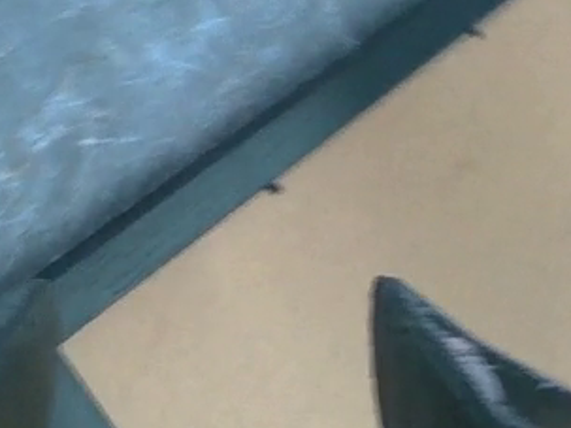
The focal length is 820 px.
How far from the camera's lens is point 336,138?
0.306 m

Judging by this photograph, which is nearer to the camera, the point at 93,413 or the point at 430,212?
the point at 93,413

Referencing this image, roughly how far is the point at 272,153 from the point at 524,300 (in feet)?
0.428

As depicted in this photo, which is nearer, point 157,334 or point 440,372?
point 440,372

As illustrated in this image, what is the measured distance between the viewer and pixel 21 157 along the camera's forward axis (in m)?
0.266

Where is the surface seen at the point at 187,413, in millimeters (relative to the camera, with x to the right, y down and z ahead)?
(-33, 66, 270)

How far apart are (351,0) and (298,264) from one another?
0.116 meters

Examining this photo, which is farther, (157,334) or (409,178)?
(409,178)

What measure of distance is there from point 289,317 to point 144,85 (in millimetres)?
98

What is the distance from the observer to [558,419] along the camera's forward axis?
86mm

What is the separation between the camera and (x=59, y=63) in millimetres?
274

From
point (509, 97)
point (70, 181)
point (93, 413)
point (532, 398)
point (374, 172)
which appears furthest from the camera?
point (509, 97)

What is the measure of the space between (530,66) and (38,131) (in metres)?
0.210

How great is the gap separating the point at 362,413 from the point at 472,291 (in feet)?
0.226

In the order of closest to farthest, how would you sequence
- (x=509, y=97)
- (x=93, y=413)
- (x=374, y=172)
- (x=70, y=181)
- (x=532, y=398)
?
(x=532, y=398)
(x=93, y=413)
(x=70, y=181)
(x=374, y=172)
(x=509, y=97)

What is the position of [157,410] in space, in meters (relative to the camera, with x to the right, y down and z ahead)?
(-0.042, 0.064, 0.265)

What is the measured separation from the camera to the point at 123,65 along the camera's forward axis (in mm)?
286

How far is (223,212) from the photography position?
0.917 ft

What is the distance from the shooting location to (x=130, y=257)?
262 mm

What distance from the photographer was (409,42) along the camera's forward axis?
32.6cm

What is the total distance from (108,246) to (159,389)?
0.050 metres

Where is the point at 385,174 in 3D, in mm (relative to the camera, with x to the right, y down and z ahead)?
(37, -15, 315)

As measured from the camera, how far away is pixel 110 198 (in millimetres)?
280
